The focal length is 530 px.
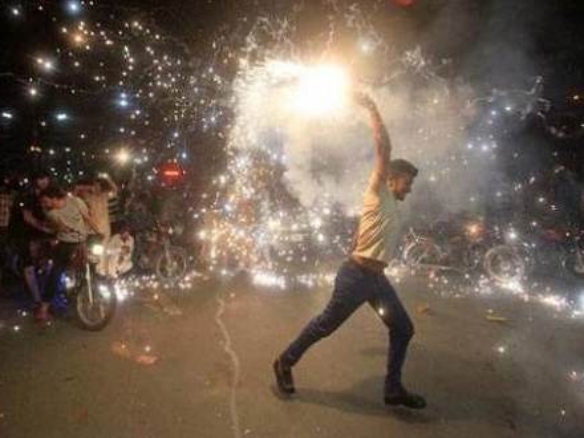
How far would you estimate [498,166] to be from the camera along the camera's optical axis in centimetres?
1807

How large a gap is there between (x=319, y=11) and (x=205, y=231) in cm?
656

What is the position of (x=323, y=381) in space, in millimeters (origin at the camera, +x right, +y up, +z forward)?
(312, -1661, 5475)

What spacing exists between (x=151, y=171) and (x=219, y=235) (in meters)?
3.03

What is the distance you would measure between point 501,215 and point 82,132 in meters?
12.3

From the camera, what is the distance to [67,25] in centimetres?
1342

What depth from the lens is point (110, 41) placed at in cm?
1388

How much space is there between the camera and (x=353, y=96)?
5100 mm

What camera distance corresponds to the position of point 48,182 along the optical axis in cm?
791

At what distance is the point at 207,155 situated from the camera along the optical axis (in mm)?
15881

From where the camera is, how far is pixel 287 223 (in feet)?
47.4

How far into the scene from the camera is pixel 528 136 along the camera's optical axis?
58.3 ft

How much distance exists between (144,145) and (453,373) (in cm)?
1174

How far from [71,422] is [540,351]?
5.58m

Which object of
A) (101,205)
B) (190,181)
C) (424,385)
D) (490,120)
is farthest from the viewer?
(490,120)

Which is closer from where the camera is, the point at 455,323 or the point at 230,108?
the point at 455,323

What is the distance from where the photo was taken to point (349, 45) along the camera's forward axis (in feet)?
48.3

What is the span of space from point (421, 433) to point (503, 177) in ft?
48.2

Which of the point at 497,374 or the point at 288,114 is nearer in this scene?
the point at 497,374

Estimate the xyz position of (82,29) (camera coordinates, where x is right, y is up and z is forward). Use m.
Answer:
(-5.51, 4.99, 13.65)

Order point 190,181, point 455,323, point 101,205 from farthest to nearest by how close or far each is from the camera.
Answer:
1. point 190,181
2. point 101,205
3. point 455,323

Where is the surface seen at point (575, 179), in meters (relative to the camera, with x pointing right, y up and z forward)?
(8.20, 1.14, 16.15)

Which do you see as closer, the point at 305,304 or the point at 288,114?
the point at 305,304
